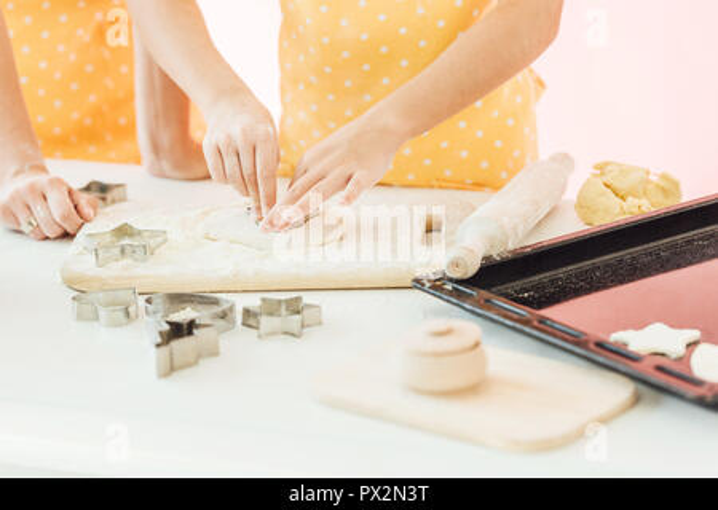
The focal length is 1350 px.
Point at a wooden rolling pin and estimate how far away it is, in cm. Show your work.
Position in the image: (509, 215)
Edge pixels: (447, 273), (572, 158)
Apparent size = √((572 - 447)² + (273 - 158)²) = 170 px
Real size ≈ 18.4 cm
Distance = focal length × real size / apparent size = 1350 × 18.4 / 170 = 146.1 cm
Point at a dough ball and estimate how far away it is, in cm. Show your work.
Position in the image: (624, 193)
Edge pixels: (576, 200), (680, 185)
Apparent size = √((680 - 576)² + (200 - 185)²) = 105 px
Real size ≈ 12.5 cm
Distance = focal length × real size / apparent size = 1350 × 12.5 / 105 = 160.7 cm
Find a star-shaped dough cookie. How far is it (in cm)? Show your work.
Position in the image: (658, 340)
Edge pixels: (611, 338), (698, 340)
Apparent size = √((698 - 611)² + (340 - 338)²) = 87 px
Real size ≈ 7.7 cm
Distance = focal length × real size / apparent size = 1350 × 7.7 / 87 = 119.5 cm
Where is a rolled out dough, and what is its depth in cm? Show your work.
Position in the image: (260, 239)
Edge pixels: (200, 227), (342, 235)
Apparent size = √((342 - 200)² + (235 - 227)²) = 142 px
Real size ≈ 16.2 cm
Distance = focal length × real size / apparent size = 1350 × 16.2 / 142 = 154.0 cm
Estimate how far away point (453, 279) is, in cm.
134.3
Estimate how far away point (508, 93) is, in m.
1.987
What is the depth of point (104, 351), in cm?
128.8
